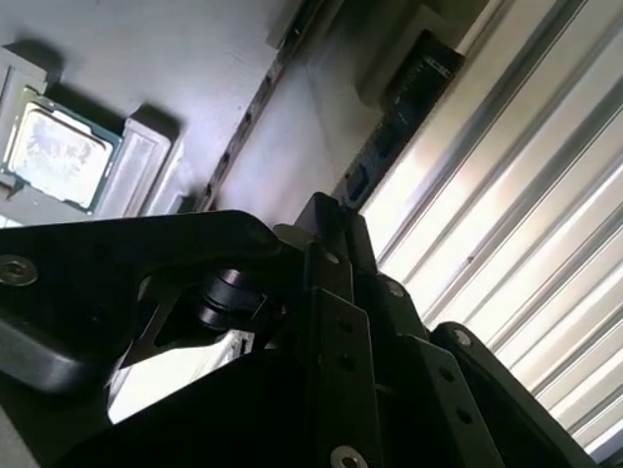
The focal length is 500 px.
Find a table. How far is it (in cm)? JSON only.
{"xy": [565, 168], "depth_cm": 20.5}
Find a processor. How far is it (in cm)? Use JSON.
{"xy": [53, 156], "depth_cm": 18.3}
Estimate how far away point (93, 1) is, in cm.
16.9
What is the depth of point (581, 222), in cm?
21.7
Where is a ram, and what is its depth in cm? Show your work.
Pixel: (392, 124)
Opposite edges: (340, 201), (444, 44)
Apparent size = √((444 - 340)² + (201 - 44)²) = 188 px
Actual size ≈ 5.5 cm
Distance = focal length · actual size / apparent size = 500 · 5.5 / 188 = 14.6 cm
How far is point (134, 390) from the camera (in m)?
0.270
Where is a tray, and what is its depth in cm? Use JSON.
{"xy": [166, 18], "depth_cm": 17.1}
